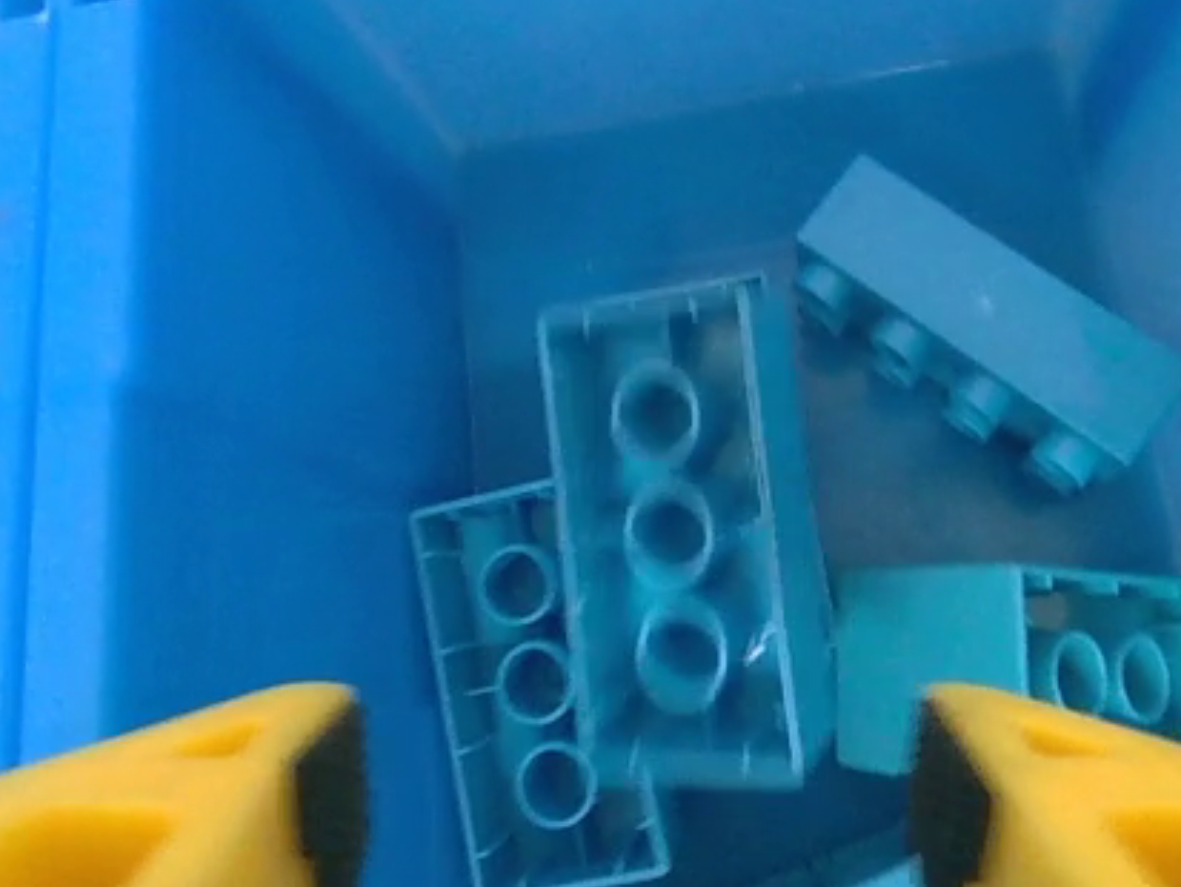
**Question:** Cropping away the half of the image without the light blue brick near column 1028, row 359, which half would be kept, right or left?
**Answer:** right

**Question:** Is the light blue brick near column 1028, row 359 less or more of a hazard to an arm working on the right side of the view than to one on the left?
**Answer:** more

